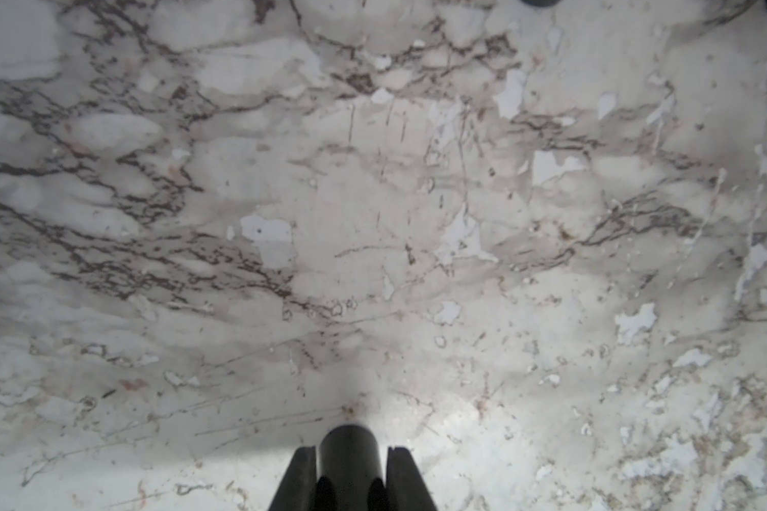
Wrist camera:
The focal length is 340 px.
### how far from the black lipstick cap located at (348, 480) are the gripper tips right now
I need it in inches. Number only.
0.3

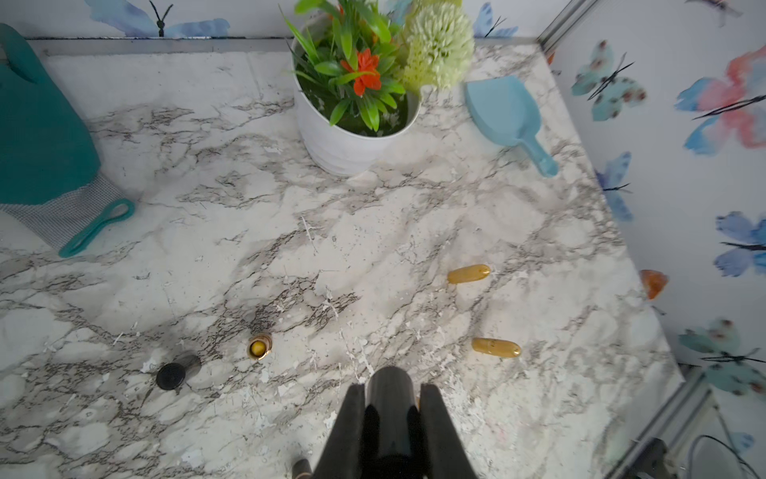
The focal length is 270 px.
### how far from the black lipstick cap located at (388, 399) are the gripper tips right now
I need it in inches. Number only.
0.4

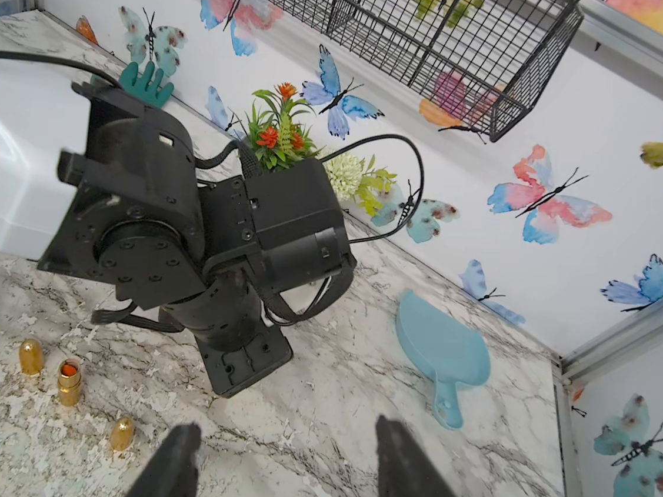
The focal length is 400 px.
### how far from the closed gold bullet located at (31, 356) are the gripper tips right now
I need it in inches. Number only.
13.7

